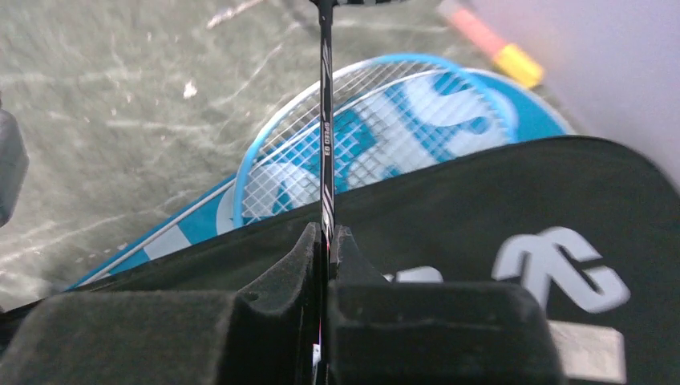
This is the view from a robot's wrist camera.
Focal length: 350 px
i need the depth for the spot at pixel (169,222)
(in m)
About 0.254m from the camera.
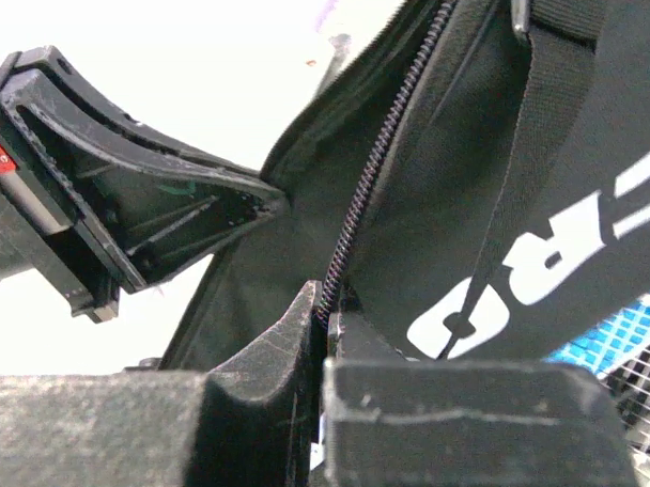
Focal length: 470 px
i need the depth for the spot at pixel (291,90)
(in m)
About 0.622m from the camera.
